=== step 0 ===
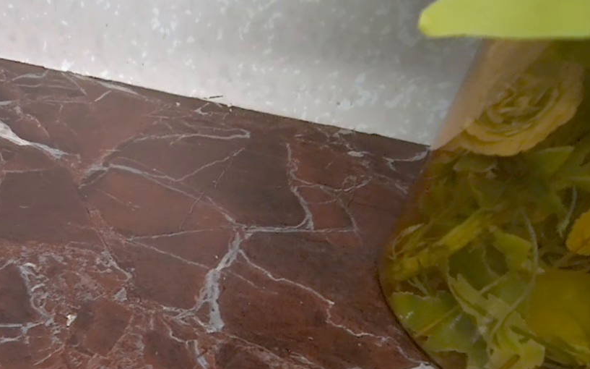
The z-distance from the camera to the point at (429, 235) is 29cm.
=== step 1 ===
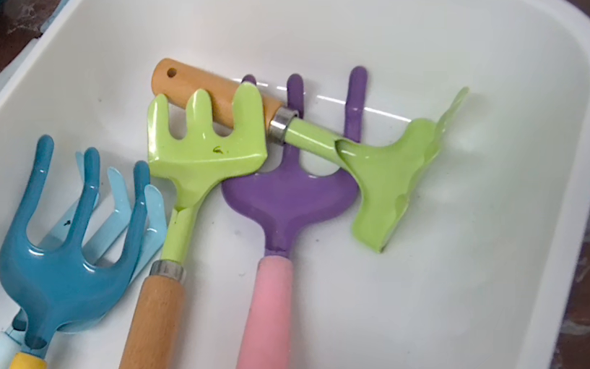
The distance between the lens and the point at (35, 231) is 25cm.
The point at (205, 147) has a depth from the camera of 28cm.
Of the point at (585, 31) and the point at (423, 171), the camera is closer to the point at (585, 31).
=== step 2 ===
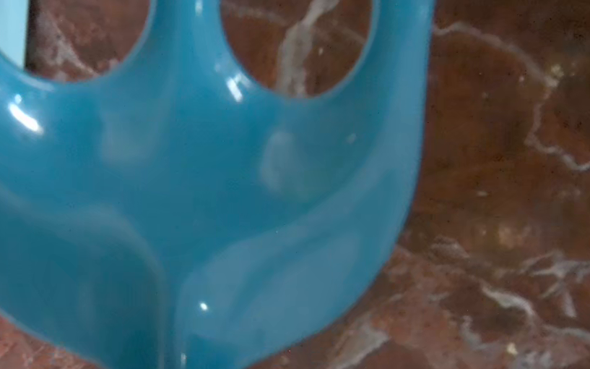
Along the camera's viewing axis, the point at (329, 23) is 13cm out.
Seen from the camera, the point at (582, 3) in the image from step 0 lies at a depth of 12cm.
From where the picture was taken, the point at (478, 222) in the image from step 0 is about 26cm away.
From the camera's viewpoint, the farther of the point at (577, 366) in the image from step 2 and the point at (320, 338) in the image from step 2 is the point at (577, 366) in the image from step 2.
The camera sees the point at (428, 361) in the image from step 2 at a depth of 14cm.
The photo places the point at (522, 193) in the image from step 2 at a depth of 15cm.
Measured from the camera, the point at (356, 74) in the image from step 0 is 46cm away.
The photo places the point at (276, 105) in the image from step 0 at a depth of 47cm.
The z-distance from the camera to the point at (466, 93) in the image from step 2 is 14cm.
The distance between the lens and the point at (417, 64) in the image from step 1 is 28cm.
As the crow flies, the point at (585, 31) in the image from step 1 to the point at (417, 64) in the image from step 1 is 7cm.
